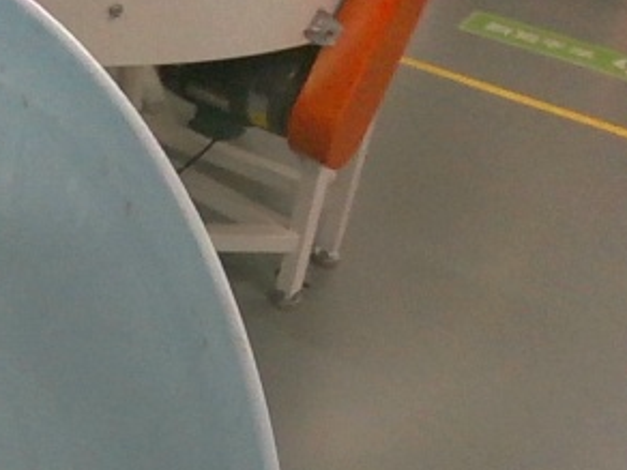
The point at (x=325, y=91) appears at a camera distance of 142.0 cm.
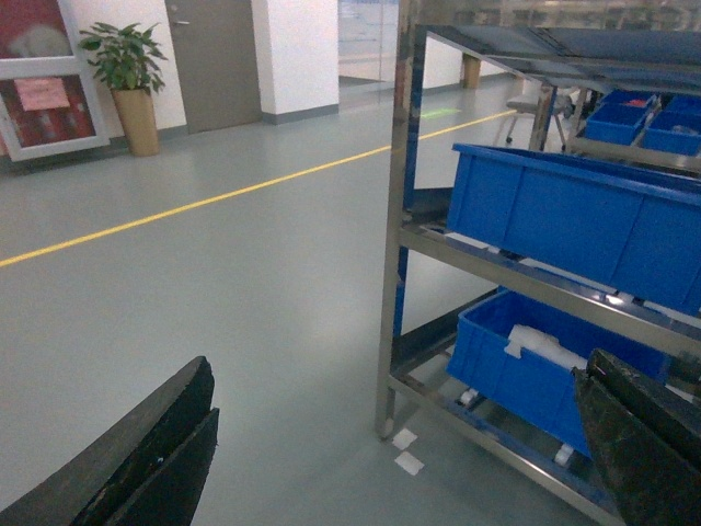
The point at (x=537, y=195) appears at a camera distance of 76.9 cm.
